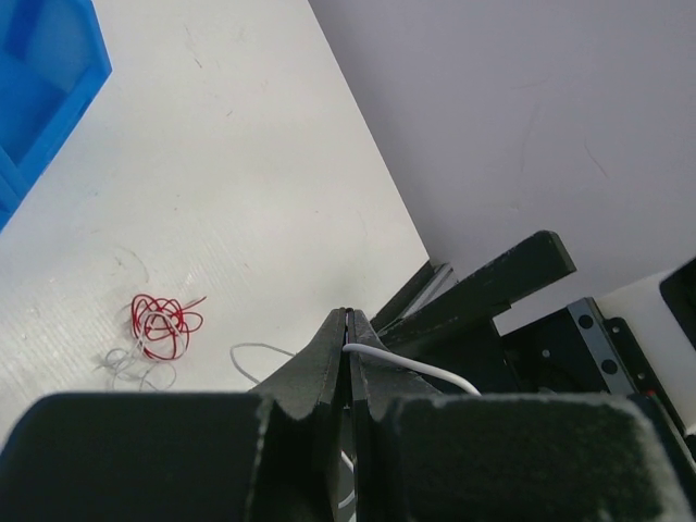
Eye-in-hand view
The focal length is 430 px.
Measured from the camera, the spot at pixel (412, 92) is 75.1 cm away.
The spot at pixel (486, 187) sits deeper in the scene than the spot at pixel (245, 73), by 17.6 cm.
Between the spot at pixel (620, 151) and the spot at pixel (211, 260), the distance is 59.4 cm.
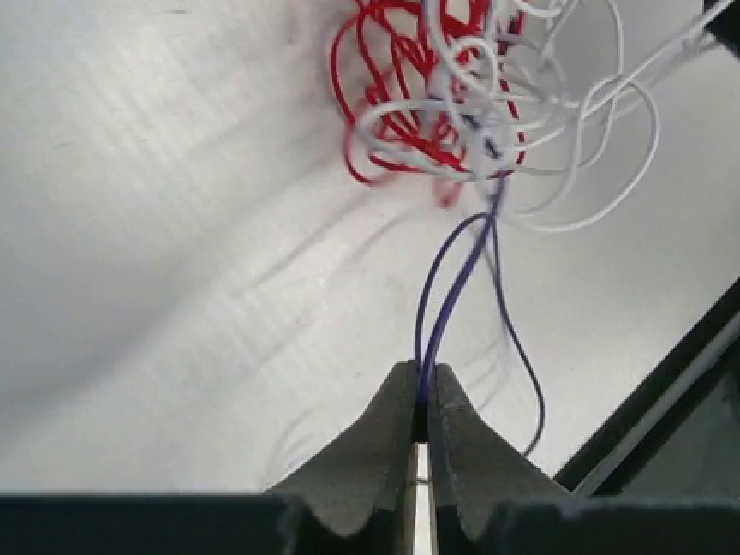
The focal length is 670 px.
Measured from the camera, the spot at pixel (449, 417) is 10.6 cm away.
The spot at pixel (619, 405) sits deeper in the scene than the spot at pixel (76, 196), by 12.1 cm.
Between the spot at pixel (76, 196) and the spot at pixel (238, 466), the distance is 9.3 cm.
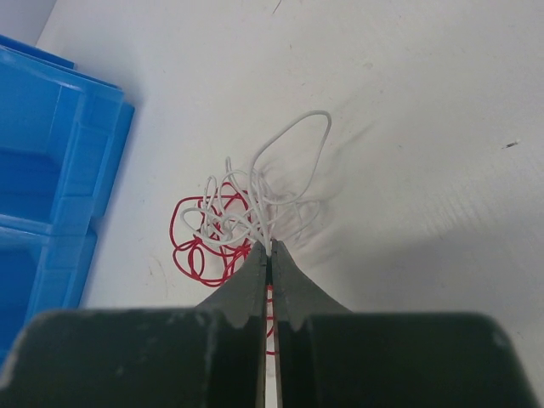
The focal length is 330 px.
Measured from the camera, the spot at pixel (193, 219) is 27.3 cm away.
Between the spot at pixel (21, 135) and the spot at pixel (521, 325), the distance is 56.5 cm.
